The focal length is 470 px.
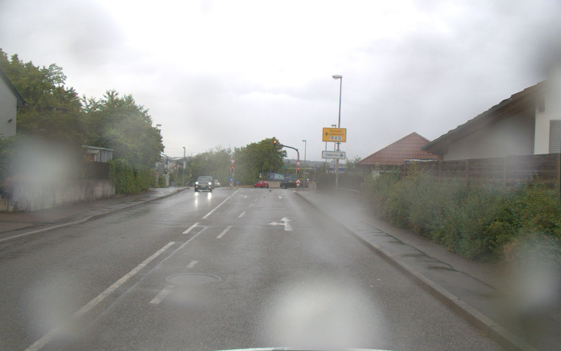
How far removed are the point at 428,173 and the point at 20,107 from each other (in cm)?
1768

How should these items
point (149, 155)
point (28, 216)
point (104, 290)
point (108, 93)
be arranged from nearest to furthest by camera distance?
point (104, 290) < point (28, 216) < point (149, 155) < point (108, 93)

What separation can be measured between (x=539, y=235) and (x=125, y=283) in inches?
222

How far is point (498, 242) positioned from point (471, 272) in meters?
1.09

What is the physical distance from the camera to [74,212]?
16341mm

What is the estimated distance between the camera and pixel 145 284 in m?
6.46

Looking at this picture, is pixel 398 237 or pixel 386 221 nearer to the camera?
pixel 398 237

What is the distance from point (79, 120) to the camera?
4205 cm

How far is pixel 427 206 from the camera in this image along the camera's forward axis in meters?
11.5

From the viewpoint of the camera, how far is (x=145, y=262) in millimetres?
7944

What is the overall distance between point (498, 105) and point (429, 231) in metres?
4.45

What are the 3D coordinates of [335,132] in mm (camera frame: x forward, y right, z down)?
(31725, 3414, -2557)

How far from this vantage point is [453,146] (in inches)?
620

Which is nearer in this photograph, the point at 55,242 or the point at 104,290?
the point at 104,290

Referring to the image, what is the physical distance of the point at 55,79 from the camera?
45170mm

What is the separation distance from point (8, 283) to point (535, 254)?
23.1 ft

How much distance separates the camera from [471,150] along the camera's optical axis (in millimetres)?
15484

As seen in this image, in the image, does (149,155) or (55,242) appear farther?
(149,155)

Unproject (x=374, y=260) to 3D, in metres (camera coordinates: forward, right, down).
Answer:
(8.51, 1.62, 1.51)

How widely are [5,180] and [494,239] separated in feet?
47.5

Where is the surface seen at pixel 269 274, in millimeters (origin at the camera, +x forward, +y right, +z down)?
(7335, -244, 1508)

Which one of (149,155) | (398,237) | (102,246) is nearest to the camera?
(102,246)

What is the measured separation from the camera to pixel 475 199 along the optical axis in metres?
10.1
